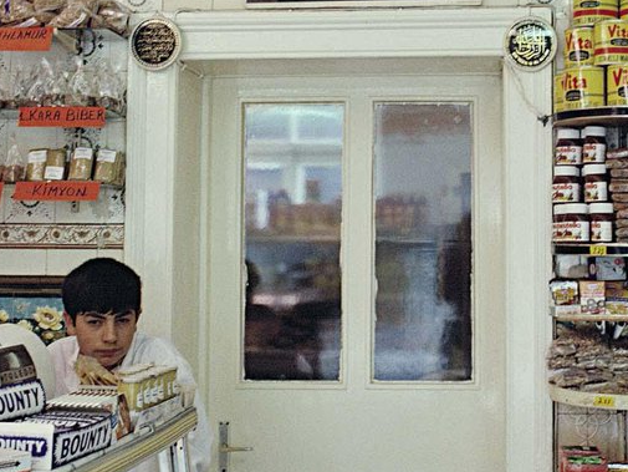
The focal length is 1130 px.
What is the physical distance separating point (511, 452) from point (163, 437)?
6.21 feet

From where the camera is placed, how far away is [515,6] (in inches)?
154

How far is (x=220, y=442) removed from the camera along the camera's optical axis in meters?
4.39

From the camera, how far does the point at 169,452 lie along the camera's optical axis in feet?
8.02

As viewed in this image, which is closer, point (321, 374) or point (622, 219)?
point (622, 219)

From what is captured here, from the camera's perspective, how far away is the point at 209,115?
4410 millimetres

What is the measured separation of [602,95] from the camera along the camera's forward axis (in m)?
3.58

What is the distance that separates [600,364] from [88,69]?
2041mm

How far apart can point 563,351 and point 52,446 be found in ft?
7.10

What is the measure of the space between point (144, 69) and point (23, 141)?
20.1 inches

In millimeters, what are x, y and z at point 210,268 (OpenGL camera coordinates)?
(-381, -117, -4398)

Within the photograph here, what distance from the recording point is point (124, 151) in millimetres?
4132

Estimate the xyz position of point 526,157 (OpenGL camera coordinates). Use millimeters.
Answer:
(732, 267, -3864)

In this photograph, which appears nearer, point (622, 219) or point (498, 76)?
point (622, 219)

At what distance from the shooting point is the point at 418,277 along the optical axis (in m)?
4.29

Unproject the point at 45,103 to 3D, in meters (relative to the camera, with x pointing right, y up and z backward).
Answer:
(-0.91, 0.46, -4.01)

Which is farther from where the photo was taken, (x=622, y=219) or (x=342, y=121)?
(x=342, y=121)

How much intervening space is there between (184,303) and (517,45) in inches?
59.7

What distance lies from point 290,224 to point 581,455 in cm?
141

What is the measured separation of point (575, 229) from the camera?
3586 mm

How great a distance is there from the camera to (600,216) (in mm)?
3577
